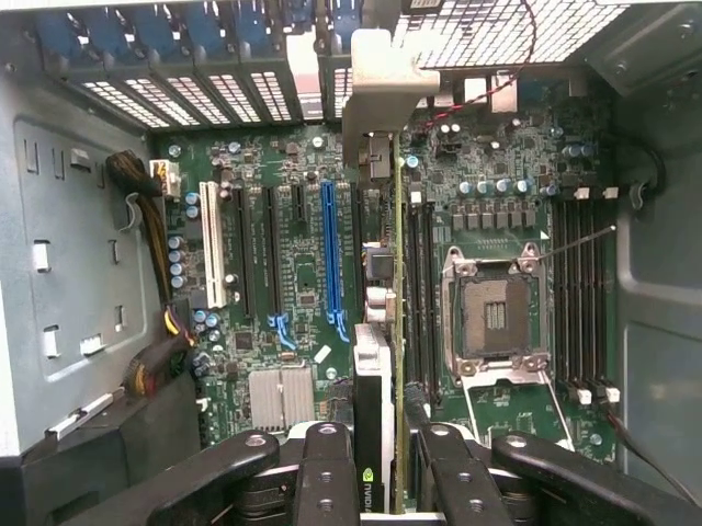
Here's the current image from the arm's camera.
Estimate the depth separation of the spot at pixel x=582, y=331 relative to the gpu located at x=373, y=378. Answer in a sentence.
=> The spot at pixel x=582, y=331 is more remote from the camera than the gpu located at x=373, y=378 by 0.186 meters.
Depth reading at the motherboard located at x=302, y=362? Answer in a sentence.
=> The camera sees the motherboard located at x=302, y=362 at a depth of 0.309 meters.
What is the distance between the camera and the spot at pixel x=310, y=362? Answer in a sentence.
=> From the viewpoint of this photo, the spot at pixel x=310, y=362 is 0.312 meters away.
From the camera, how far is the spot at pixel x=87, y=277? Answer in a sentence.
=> The estimated depth of the spot at pixel x=87, y=277 from the camera is 0.220 meters.
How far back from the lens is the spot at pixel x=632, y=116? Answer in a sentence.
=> The distance between the lens and the spot at pixel x=632, y=116 is 0.288 meters.
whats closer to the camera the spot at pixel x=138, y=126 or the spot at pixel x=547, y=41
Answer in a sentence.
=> The nearer to the camera, of the spot at pixel x=138, y=126 and the spot at pixel x=547, y=41, is the spot at pixel x=547, y=41.
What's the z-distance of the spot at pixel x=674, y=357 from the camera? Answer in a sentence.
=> The distance between the lens and the spot at pixel x=674, y=357 is 0.266 meters.
